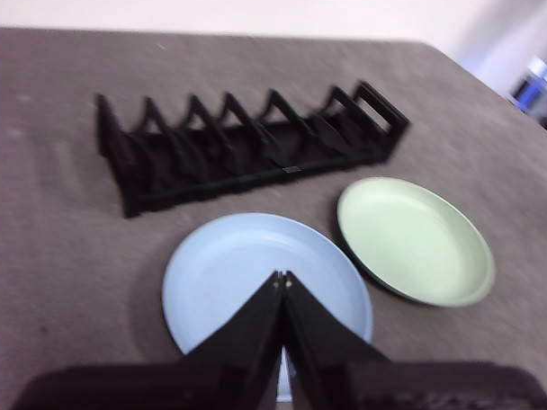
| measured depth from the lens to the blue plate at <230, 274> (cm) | 41.6 |
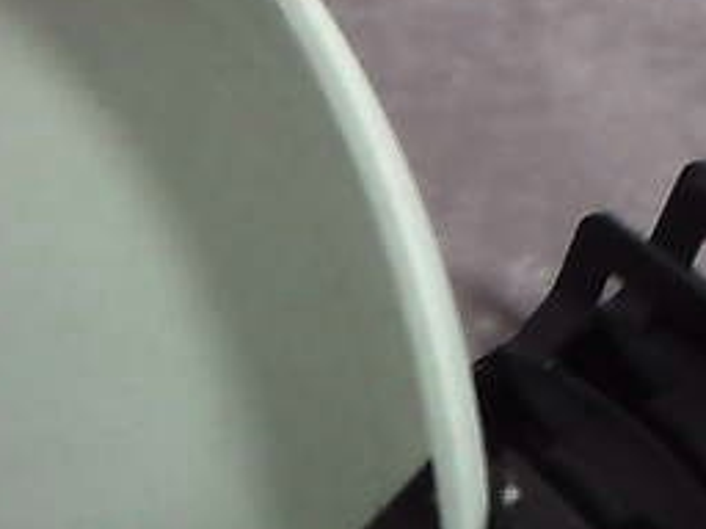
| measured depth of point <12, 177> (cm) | 18.8 |
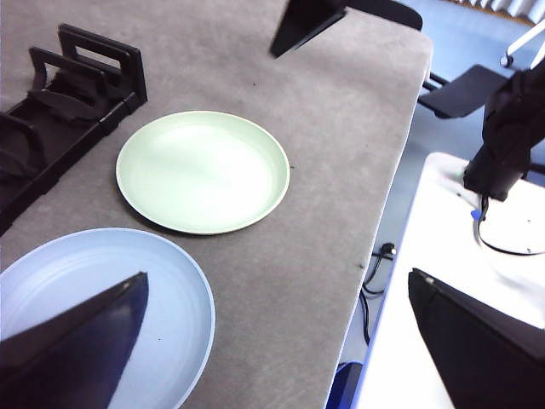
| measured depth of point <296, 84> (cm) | 62.7 |
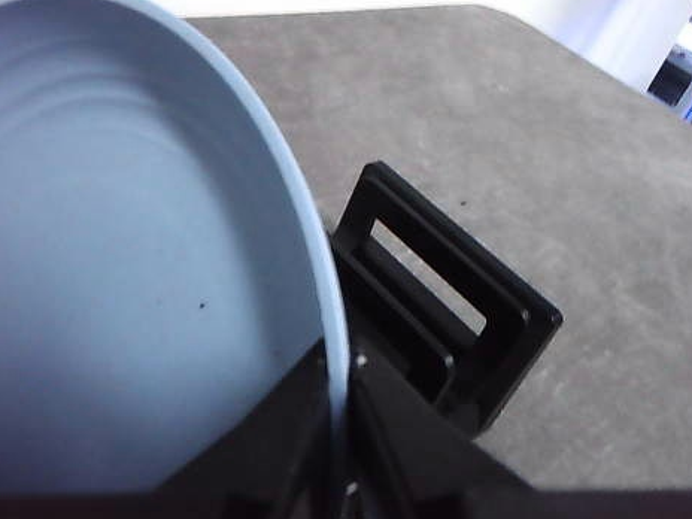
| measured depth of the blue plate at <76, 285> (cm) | 16.8 |
